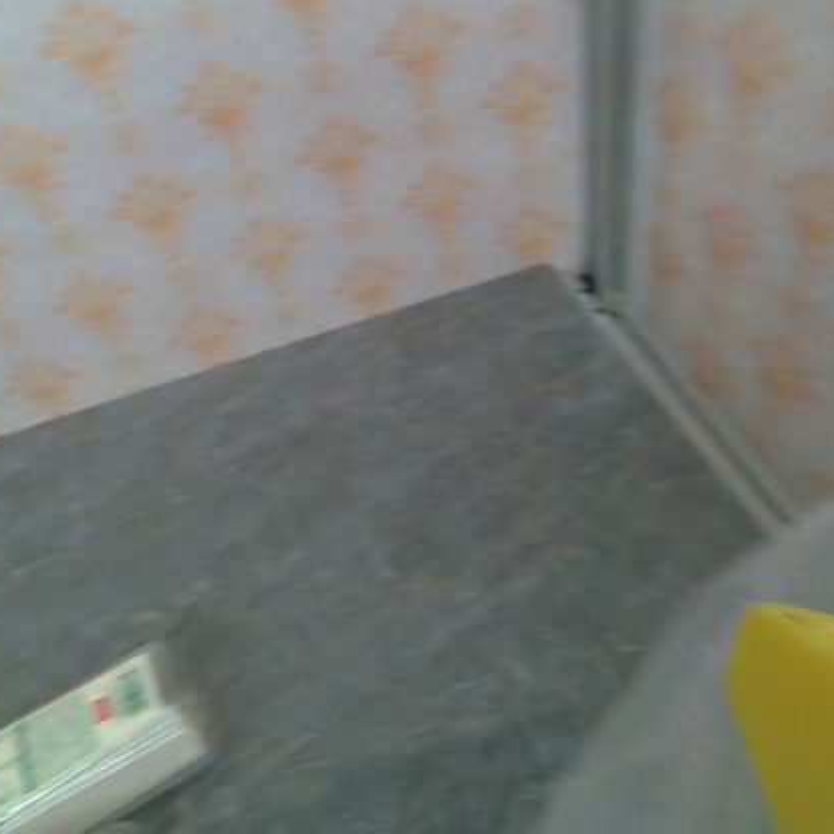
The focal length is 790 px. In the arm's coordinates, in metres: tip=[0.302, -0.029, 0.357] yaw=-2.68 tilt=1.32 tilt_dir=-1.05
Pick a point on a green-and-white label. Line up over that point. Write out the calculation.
Green-and-white label: at (67, 746)
Going straight down, the gripper lands: below the picture
Gap right in the picture ~ -0.197 m
Gap up in the picture ~ 0.116 m
Picture right, in the arm's axes = (cos(yaw), sin(yaw)) = (cos(-2.68), sin(-2.68)) = (-0.895, -0.445)
Picture up, in the arm's axes = (-sin(yaw), cos(yaw)) = (0.445, -0.895)
Move = gap right * picture right + gap up * picture up = -0.197 * (-0.895, -0.445) + 0.116 * (0.445, -0.895) = (0.228, -0.016) m
Goal = tip + move = (0.302, -0.029) + (0.228, -0.016) = (0.530, -0.045) m
Length of the move = sqrt(0.228**2 + (-0.016)**2) = 0.229 m
Lined up before the move (within 0.02 m)? 0.229 >= 0.02, so no
